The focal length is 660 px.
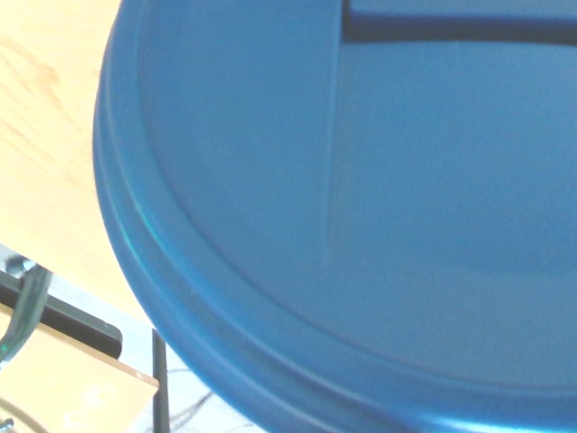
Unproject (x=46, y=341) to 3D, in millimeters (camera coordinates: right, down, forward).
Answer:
(-200, 104, 550)

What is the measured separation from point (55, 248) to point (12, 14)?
13.8 centimetres

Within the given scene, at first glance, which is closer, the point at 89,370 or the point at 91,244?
the point at 91,244

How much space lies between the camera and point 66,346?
555mm

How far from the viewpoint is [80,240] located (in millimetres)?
402

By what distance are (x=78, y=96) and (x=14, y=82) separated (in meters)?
0.03

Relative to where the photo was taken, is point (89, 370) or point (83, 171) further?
point (89, 370)

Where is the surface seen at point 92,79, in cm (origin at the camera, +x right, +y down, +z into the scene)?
(-10.7, -7.5, 36.1)

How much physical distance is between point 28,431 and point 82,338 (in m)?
0.10

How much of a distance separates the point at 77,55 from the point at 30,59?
0.080 feet

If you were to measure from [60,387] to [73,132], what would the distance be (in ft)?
0.96

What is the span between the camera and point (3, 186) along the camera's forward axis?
1.243 ft

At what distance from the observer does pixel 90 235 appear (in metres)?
0.40

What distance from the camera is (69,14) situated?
0.34m

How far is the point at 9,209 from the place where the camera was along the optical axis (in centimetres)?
38.5

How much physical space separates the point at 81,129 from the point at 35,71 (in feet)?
0.13

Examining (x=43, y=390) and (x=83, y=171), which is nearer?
(x=83, y=171)

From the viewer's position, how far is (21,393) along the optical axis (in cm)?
57.1

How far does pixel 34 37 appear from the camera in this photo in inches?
13.64

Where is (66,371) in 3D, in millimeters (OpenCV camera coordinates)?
(-190, 132, 568)

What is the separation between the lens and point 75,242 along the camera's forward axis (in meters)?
0.40
